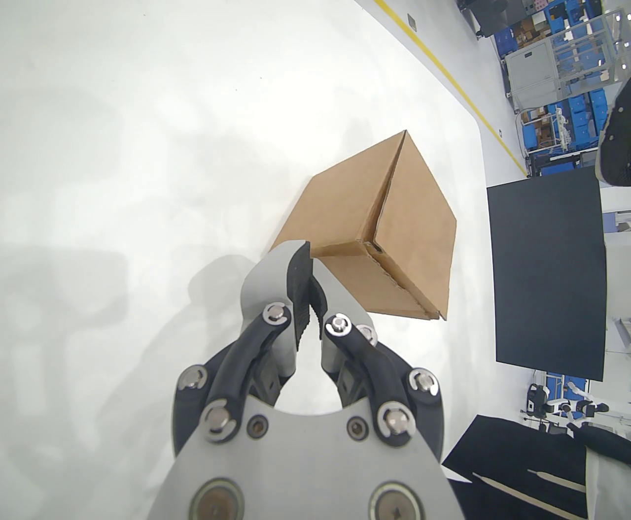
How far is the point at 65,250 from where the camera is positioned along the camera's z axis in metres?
0.099

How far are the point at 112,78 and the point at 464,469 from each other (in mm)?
941

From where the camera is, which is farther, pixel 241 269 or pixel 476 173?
pixel 476 173

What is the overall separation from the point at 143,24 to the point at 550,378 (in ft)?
24.288

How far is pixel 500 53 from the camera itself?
400.0 cm

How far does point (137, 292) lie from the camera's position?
4.56 inches

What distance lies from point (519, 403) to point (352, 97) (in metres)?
5.830

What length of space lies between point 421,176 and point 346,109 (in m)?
0.131

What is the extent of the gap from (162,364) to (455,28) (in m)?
4.256

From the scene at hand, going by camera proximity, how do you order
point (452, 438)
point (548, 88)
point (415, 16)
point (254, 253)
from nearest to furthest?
point (254, 253) → point (452, 438) → point (415, 16) → point (548, 88)

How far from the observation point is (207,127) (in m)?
0.143

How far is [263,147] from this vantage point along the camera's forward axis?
167 mm

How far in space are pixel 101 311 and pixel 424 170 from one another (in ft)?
0.641

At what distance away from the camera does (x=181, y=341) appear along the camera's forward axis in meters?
0.127

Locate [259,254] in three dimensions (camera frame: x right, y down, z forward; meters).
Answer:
(-0.033, -0.006, 0.161)

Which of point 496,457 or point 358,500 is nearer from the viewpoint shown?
point 358,500

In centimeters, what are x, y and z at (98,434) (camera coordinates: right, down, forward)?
(-9.8, 8.0, 10.1)

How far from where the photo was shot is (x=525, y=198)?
86.3 centimetres

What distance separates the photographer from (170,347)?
124 mm

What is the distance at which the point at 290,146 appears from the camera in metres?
0.182

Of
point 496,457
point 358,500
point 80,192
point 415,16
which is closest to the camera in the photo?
point 358,500

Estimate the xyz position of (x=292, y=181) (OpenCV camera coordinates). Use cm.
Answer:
(-1.2, -6.3, 18.1)
